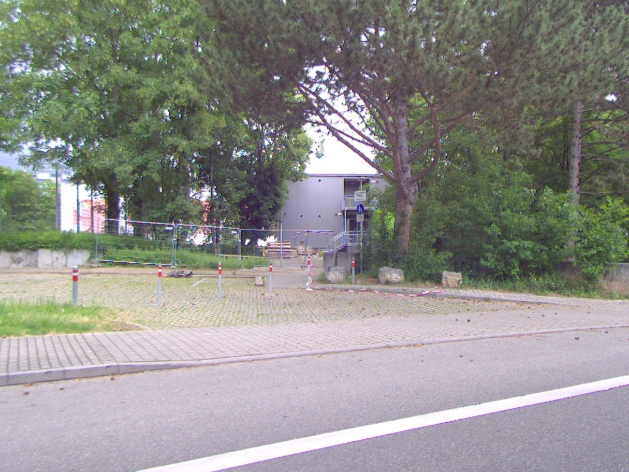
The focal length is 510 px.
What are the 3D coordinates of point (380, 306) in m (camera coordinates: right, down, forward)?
(1.57, 1.61, 12.12)

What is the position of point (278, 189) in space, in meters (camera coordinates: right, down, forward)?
(-2.91, -3.53, 40.93)

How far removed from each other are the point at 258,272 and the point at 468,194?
8489mm

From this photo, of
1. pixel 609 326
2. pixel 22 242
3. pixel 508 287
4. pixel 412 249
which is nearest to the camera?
pixel 609 326

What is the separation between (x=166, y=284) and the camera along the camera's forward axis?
50.0ft

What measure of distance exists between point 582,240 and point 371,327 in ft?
32.5

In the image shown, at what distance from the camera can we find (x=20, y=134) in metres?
21.1

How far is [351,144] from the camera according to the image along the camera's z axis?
18.0 meters

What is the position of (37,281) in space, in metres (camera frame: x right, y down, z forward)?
(-8.48, 1.33, 15.46)

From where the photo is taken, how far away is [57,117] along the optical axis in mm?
22982

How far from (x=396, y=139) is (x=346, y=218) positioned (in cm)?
3061

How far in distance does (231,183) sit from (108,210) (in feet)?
26.1

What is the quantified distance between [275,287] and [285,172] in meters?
26.1

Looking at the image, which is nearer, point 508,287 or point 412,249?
point 508,287

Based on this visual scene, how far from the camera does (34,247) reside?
22289mm

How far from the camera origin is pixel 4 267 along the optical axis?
20.0 metres

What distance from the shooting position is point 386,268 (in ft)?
56.4

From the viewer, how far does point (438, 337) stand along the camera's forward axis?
8540 millimetres

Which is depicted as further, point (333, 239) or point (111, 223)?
point (333, 239)

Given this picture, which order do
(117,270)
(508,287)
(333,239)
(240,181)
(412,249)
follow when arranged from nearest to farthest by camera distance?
(508,287), (412,249), (117,270), (240,181), (333,239)

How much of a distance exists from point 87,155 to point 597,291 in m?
21.0

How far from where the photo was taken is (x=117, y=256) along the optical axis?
77.2 feet

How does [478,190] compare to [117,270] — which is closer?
[478,190]
